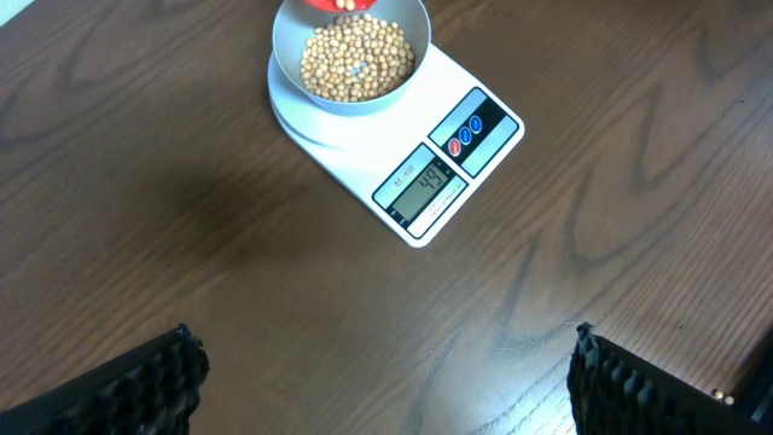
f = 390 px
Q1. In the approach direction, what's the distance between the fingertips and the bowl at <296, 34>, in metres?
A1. Measured along the approach axis, the fingertips are short of the bowl at <296, 34> by 0.29 m.

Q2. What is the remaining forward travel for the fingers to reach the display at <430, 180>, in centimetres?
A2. The remaining forward travel before the fingers are even with the display at <430, 180> is 25 cm.

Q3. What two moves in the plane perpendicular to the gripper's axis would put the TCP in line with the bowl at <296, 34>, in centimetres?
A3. In the end effector's frame, pointing the fingers straight at the bowl at <296, 34> calls for a shift of 8 cm to the left and 7 cm up.

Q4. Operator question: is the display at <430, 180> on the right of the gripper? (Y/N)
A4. Y

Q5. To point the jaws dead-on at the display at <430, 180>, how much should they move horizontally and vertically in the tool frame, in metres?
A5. The in-plane displacement from the gripper axis to the display at <430, 180> amounts to 0.04 m to the right and 0.05 m down.

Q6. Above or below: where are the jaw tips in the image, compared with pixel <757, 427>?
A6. In the image, the jaw tips are above pixel <757, 427>.

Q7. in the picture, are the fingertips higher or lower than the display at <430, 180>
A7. The fingertips are lower in the picture.

